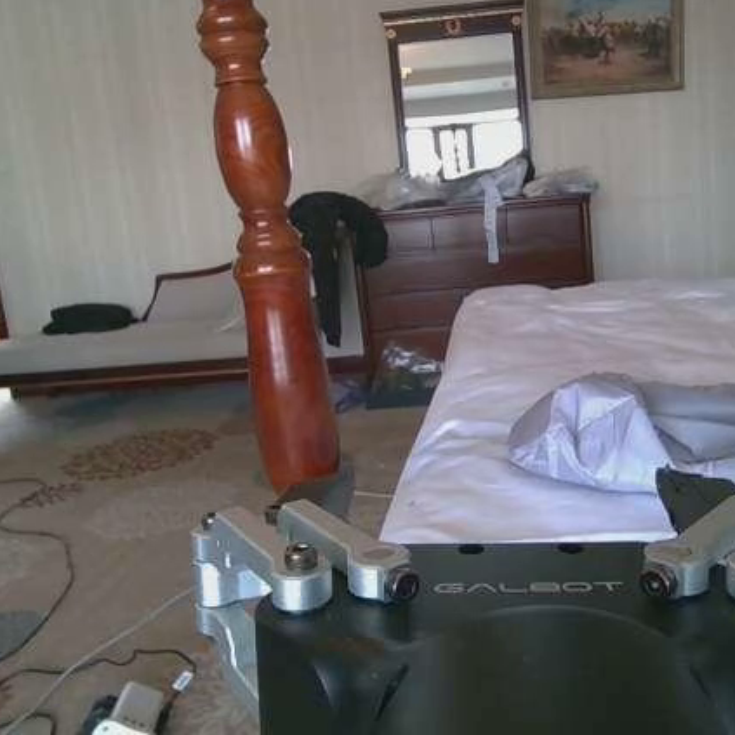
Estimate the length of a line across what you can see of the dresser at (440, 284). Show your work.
Physical size ≈ 115.8 cm
Opposite edges: (358, 293), (591, 269)
Size in pixels = √((591 - 358)² + (293 - 269)²) = 234 px
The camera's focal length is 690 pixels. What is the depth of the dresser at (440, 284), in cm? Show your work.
Distance = focal length · physical size / size in pixels = 690 · 115.8 / 234 = 341.5 cm
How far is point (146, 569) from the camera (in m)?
1.831
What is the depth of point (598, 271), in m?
3.852
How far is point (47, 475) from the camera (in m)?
2.623
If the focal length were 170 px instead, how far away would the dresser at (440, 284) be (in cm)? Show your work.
Distance = focal length · physical size / size in pixels = 170 · 115.8 / 234 = 84.1 cm
